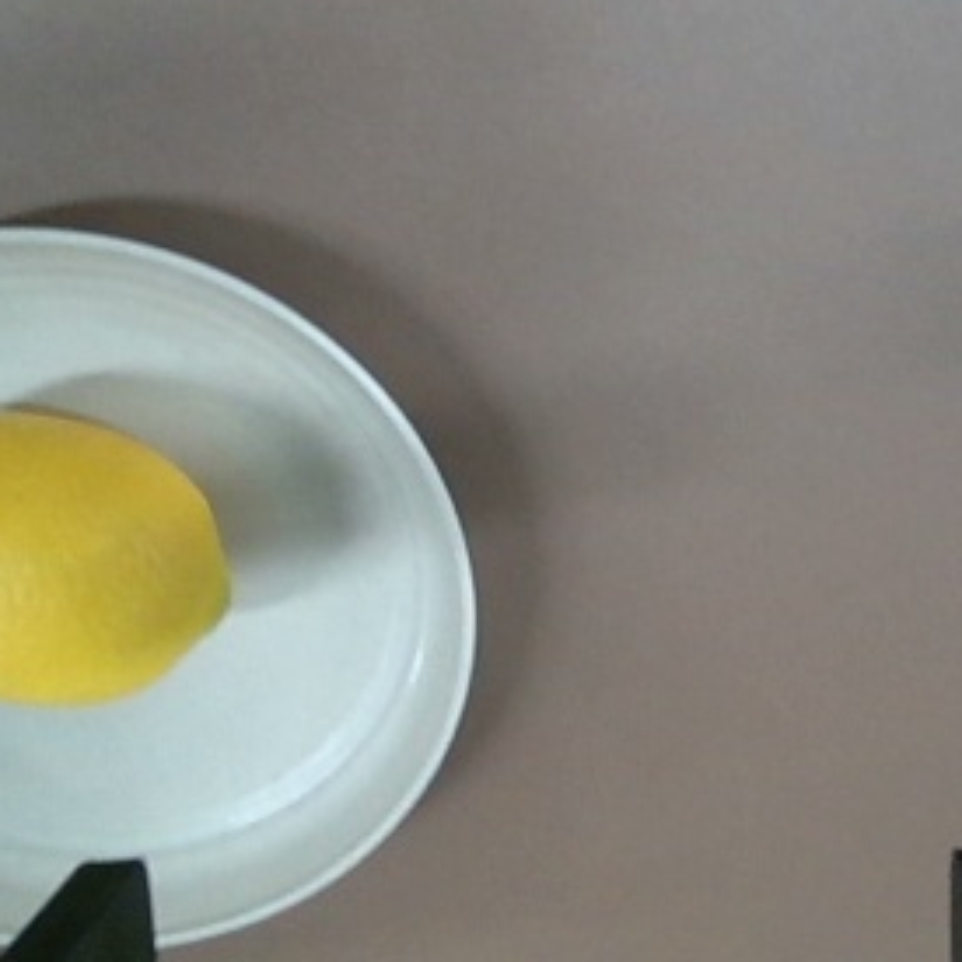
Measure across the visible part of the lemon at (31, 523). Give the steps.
Real size ≈ 6.3 cm
Edges: (31, 411), (31, 704)
Size in the image = 704 - 411 = 293 px
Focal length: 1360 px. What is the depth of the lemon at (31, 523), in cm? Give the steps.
Distance = focal length * real size / size in the image = 1360 * 6.3 / 293 = 29.2 cm
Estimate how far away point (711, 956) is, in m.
0.41
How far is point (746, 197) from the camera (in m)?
0.33
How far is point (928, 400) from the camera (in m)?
0.35
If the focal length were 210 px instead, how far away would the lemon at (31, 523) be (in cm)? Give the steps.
Distance = focal length * real size / size in the image = 210 * 6.3 / 293 = 4.5 cm
